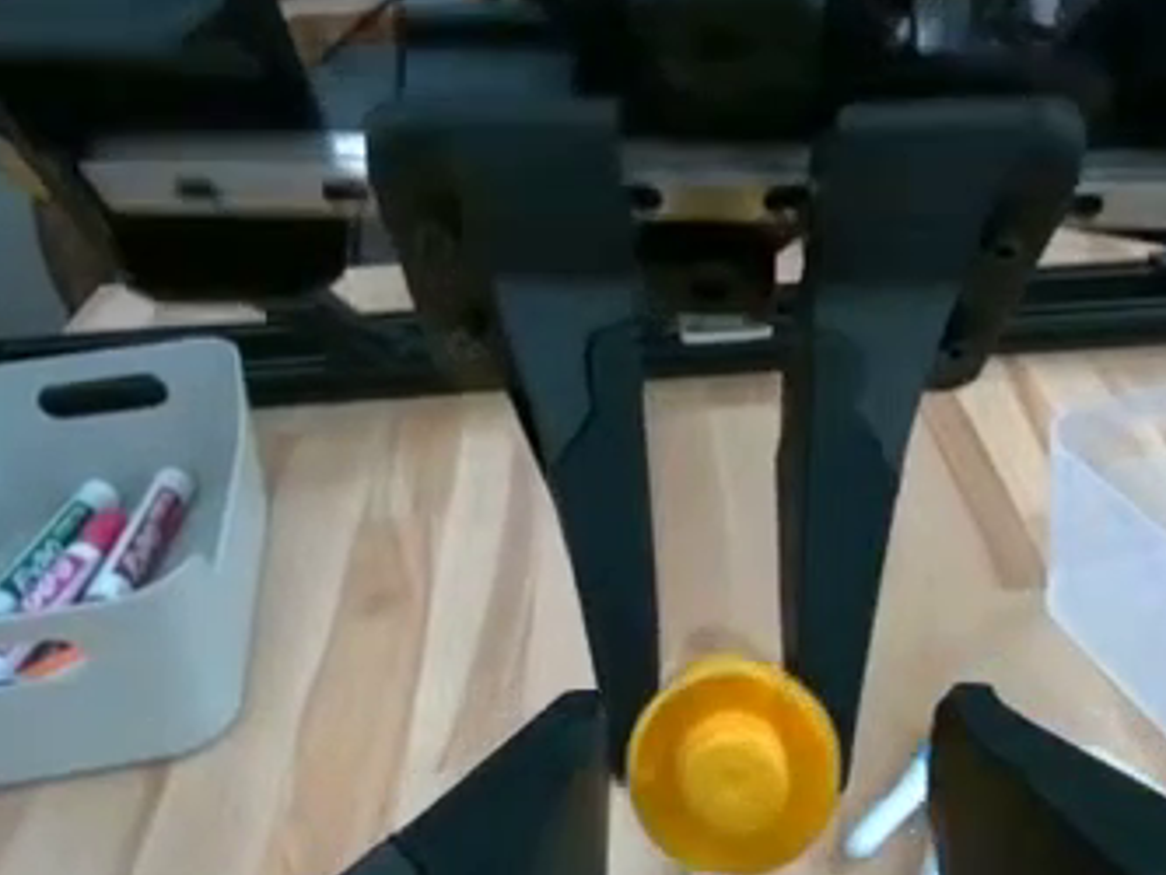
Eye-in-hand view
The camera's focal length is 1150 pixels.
- Give your best guess for how wide the yellow cap is.
- around 1.8 centimeters
